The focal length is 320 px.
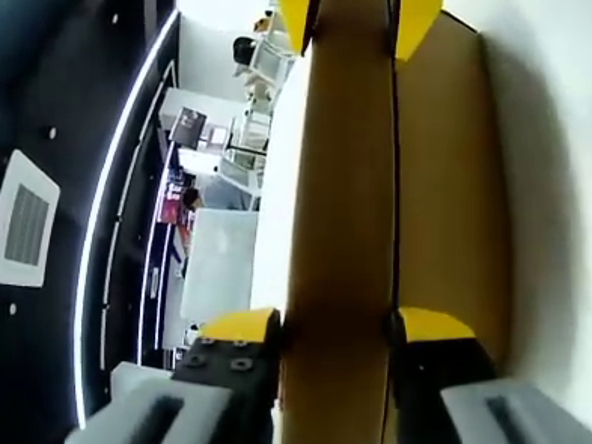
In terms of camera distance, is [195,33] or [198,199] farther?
[195,33]

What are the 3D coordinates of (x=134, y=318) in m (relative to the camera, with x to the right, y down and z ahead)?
(-2.896, 1.814, 5.031)

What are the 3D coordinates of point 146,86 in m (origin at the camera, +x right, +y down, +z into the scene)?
(-2.423, -2.027, 4.311)

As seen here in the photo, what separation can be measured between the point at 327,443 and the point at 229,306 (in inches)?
42.74

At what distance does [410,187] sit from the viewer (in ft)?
0.487

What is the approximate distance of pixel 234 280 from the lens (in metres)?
1.168

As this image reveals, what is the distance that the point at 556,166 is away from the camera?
0.133 meters

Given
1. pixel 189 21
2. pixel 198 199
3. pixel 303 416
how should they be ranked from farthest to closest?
pixel 189 21 → pixel 198 199 → pixel 303 416

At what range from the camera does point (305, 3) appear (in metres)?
0.129

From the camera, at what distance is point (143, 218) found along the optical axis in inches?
207.08

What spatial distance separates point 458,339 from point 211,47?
5666 millimetres

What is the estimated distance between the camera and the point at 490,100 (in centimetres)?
18.4

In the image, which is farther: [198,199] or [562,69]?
[198,199]

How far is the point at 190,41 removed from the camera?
463.5 cm

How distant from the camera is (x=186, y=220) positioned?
134.36 inches

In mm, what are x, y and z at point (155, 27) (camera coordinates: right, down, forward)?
(-2187, -2759, 3754)

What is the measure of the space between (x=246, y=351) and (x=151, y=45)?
5.029 meters

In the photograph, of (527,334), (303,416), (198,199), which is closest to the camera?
(303,416)

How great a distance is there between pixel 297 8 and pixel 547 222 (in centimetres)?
18.0

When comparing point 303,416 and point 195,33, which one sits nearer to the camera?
point 303,416

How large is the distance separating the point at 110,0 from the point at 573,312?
3.957m

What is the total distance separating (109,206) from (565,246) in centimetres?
491.0

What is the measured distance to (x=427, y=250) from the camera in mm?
146
